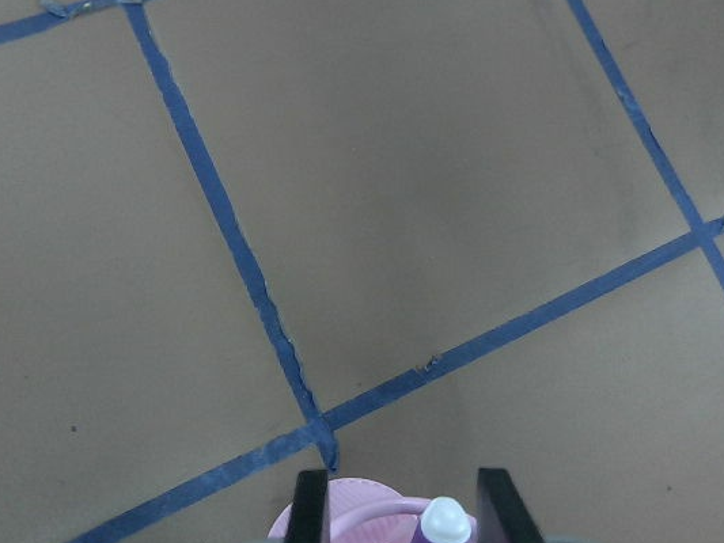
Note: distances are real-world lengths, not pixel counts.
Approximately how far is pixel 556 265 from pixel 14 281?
0.270 m

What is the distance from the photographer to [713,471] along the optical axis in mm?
336

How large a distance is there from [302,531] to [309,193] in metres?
0.216

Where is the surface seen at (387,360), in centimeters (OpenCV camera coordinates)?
(1.3, 4.4, 31.2)

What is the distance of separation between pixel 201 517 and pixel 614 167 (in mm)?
287

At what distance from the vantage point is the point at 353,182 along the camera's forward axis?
327 mm

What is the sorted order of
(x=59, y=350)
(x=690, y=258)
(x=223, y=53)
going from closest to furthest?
(x=59, y=350) < (x=223, y=53) < (x=690, y=258)

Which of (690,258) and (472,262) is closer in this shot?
(472,262)

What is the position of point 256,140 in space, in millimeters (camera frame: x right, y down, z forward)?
(-54, -67, 321)

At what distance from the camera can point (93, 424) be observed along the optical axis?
280 mm

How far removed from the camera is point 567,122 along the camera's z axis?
1.182ft

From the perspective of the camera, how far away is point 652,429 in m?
0.333

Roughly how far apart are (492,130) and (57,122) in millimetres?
225

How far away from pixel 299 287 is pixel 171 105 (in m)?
0.112

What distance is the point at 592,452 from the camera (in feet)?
1.063

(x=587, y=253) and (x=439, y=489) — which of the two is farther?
(x=587, y=253)

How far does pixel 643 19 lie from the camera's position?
386 mm

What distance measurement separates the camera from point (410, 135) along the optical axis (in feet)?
1.113

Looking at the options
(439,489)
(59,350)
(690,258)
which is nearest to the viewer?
(59,350)

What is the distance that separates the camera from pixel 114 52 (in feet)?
1.036

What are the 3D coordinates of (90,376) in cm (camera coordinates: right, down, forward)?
(-12.3, 4.8, 28.4)

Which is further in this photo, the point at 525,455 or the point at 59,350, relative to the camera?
the point at 525,455

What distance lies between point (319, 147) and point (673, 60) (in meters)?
0.228
